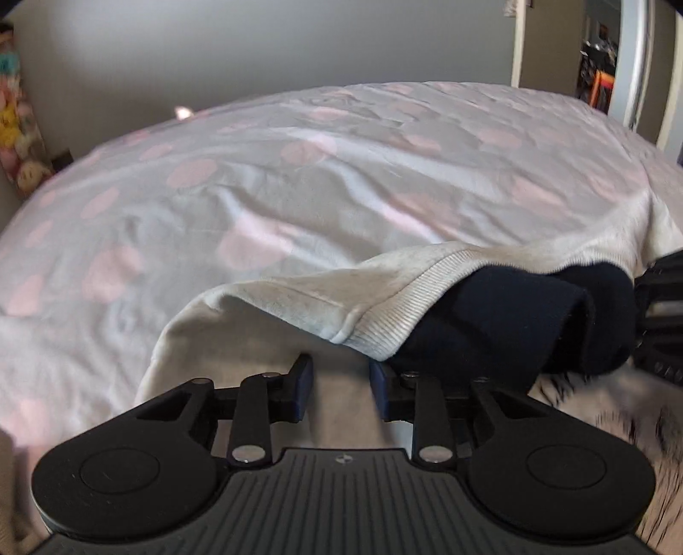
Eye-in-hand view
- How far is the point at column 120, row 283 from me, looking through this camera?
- ~224 millimeters
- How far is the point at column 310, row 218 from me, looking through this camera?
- ~262 millimeters
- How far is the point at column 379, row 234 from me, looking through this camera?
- ~246 millimeters
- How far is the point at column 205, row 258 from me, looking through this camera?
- ~236 millimeters
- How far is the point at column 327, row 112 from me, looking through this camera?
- ~481 millimeters
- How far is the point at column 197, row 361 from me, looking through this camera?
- ~125 millimeters
